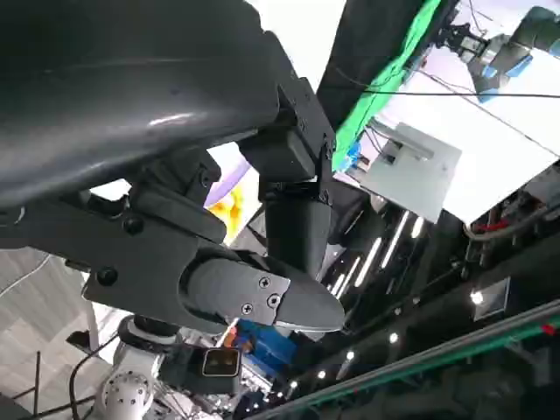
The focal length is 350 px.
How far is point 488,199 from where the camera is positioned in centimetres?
214.0

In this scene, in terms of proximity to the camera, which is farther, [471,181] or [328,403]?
[328,403]

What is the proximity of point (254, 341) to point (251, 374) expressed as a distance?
0.482 m

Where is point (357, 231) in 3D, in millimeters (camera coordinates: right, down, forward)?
(485, 134, 2308)

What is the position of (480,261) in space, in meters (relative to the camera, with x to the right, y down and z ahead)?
(2.193, 0.560, 3.828)

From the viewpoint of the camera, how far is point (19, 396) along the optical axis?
6.176ft

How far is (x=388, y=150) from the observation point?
1.576m

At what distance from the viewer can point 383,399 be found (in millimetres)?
3775

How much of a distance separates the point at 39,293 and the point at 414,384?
11.459ft

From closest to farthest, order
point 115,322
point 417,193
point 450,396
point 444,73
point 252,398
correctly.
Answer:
point 115,322 < point 417,193 < point 444,73 < point 450,396 < point 252,398

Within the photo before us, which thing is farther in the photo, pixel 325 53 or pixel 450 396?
pixel 450 396

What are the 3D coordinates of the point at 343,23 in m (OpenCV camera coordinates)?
(0.131, -0.421, 0.763)

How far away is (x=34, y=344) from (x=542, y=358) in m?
3.403

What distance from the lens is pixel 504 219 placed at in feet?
13.288

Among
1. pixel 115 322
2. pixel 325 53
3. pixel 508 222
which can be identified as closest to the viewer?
pixel 115 322

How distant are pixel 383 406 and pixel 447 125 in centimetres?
314.0

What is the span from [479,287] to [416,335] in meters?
0.936

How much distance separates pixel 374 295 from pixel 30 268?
4722 mm

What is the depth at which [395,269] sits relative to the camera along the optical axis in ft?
17.118

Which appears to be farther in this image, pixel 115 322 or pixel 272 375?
pixel 272 375

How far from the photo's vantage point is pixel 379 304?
521.6cm

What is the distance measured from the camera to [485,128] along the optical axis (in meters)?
1.937

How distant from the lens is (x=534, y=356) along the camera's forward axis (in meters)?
2.673
